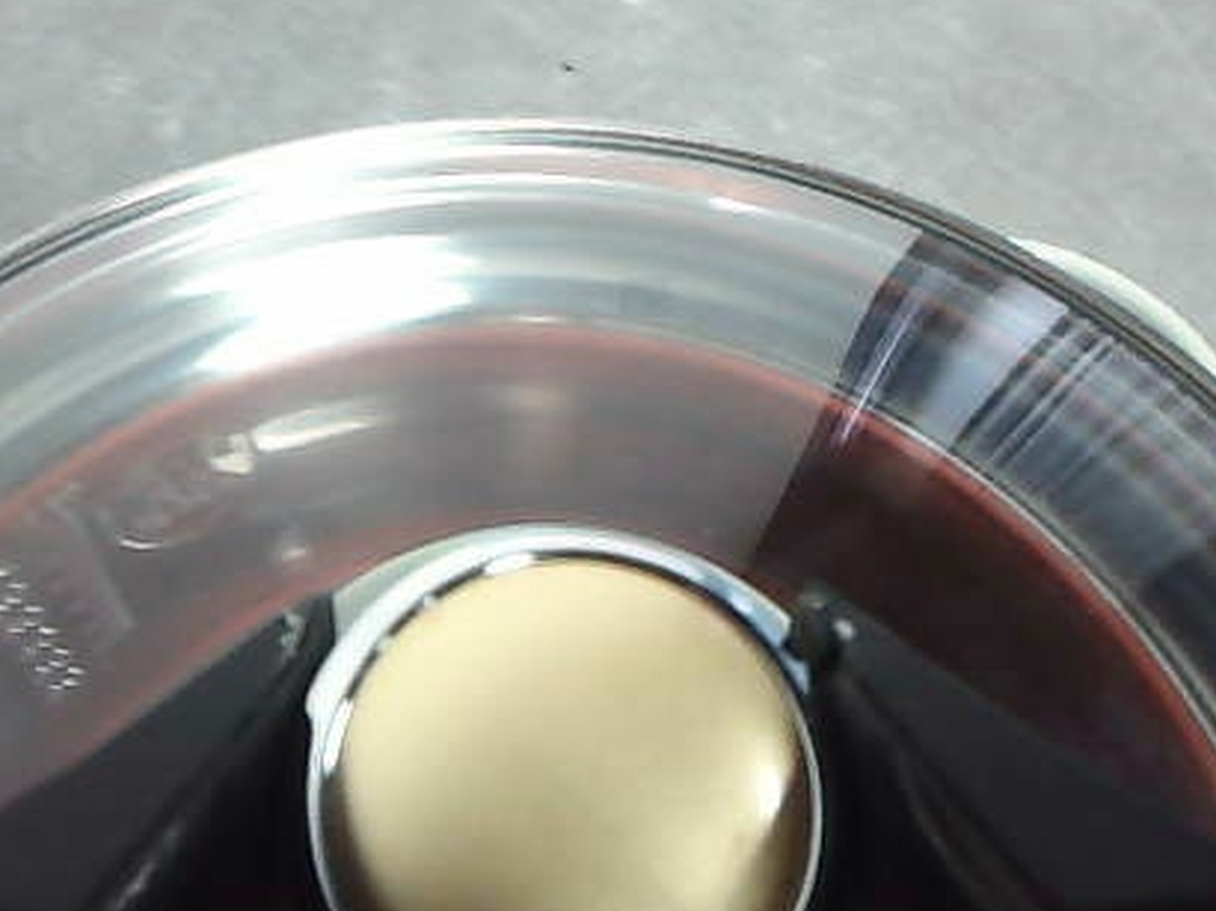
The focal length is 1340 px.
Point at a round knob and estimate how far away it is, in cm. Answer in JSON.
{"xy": [573, 793], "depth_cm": 10.1}
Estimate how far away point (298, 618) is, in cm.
12.3
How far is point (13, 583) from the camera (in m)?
0.168
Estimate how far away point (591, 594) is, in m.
0.109
